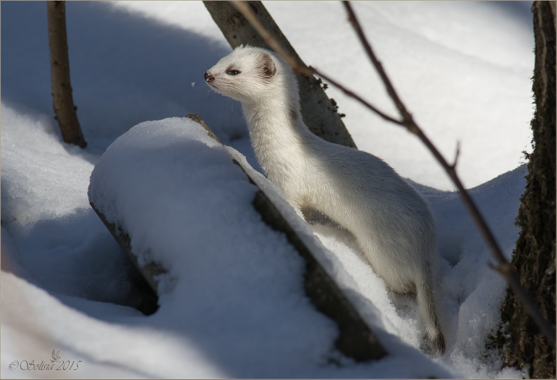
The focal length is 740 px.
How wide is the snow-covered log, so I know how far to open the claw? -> 8.9 centimetres
